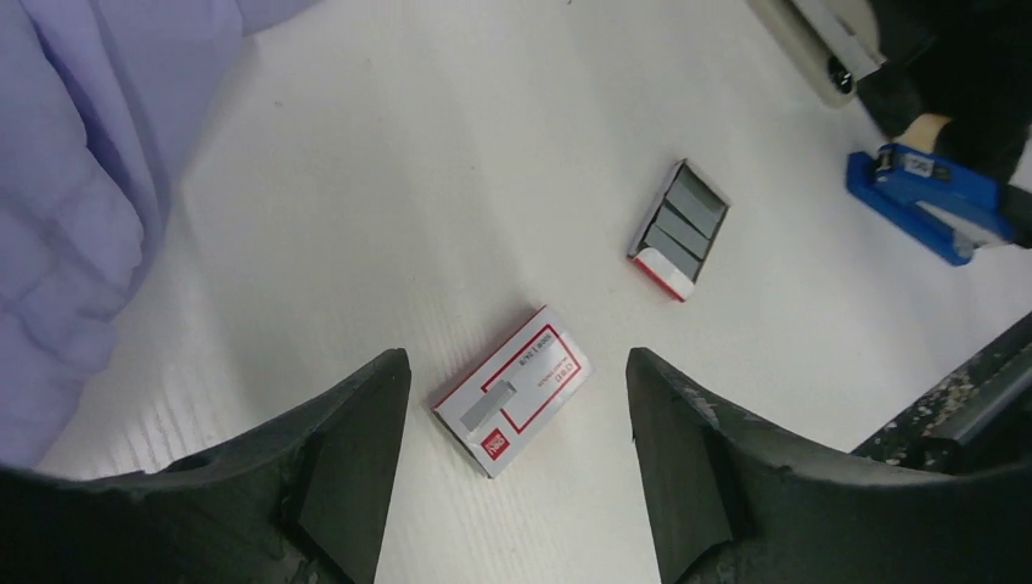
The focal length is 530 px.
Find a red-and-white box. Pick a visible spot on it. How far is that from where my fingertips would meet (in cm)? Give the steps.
Where the fingertips would meet: at (517, 359), depth ≈ 14.9 cm
Red-and-white box: at (495, 410), depth ≈ 21.8 cm
Ahead = object depth - fingertip depth = 21.8 - 14.9 = 6.9 cm
Right of the fingertips ≈ -1.0 cm
Down from the fingertips ≈ 3.0 cm
Total distance = sqrt(ahead^2 + right^2 + down^2) = sqrt(6.9^2 + (-1.0)^2 + 3.0^2) = 7.6 cm
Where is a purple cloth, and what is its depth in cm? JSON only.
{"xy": [112, 63], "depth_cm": 14.7}
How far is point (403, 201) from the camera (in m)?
0.23
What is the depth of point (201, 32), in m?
0.16
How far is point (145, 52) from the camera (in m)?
0.15
